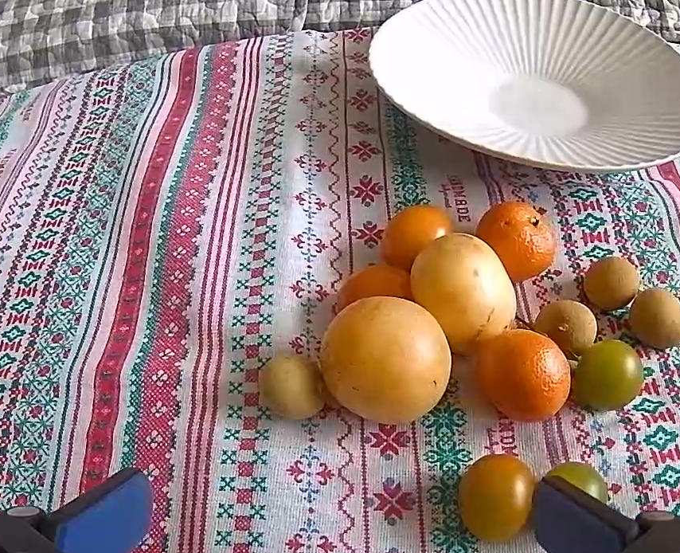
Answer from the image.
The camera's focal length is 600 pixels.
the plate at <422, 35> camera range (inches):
14.5
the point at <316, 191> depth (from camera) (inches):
12.5
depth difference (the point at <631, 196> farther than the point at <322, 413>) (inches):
2.1
